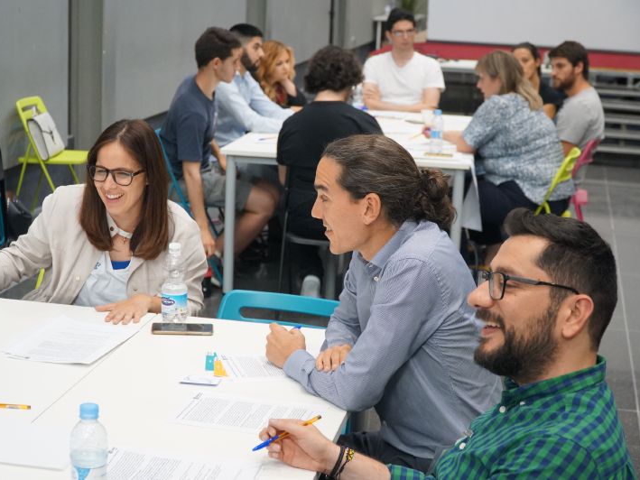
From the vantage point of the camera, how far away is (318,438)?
207 centimetres

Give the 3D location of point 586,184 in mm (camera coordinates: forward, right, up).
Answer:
(9585, 2725, 568)

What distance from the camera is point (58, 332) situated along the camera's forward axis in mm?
2785

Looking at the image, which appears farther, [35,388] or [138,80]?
[138,80]

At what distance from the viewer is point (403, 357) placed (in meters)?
2.44

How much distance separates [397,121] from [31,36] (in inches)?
104

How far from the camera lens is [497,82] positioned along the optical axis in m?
5.76

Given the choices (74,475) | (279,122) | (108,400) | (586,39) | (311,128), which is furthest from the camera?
(586,39)

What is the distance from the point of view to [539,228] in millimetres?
1866

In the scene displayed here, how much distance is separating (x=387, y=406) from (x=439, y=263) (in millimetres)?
425

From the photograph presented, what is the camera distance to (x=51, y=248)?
10.4 feet

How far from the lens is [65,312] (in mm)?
2966

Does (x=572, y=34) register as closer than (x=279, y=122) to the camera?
No

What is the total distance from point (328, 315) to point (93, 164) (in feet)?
3.07

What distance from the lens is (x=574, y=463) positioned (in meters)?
1.64

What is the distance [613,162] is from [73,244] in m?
8.87

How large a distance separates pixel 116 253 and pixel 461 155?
2924mm

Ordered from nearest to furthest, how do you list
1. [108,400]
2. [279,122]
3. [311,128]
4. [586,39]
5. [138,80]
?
1. [108,400]
2. [311,128]
3. [279,122]
4. [138,80]
5. [586,39]

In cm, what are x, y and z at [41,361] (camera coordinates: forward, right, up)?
(257, -77, -33)

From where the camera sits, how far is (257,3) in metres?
10.5

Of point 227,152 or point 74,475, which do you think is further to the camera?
point 227,152

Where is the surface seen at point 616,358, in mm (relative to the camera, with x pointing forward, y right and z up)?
(4927, 1562, -624)

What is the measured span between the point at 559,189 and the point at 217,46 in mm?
2282
